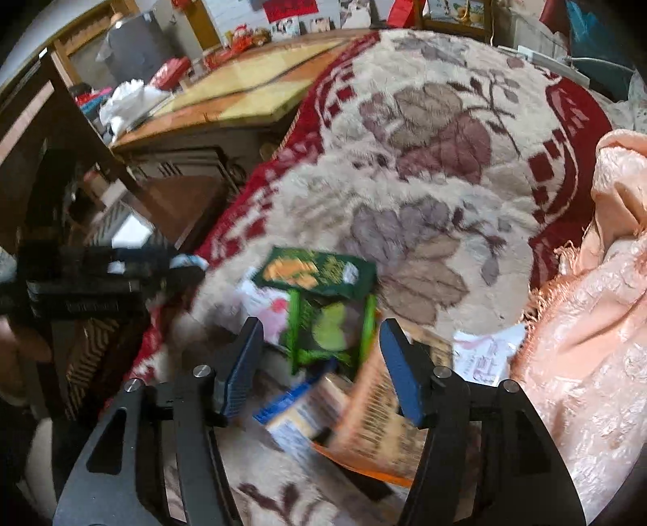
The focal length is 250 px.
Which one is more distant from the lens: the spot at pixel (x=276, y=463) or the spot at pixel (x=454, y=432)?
spot at pixel (x=276, y=463)

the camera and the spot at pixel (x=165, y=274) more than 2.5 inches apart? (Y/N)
Y

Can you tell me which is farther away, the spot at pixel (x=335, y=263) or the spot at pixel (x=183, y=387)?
spot at pixel (x=335, y=263)

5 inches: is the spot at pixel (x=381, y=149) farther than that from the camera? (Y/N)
Y

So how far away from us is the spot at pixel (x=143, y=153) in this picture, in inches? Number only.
34.5

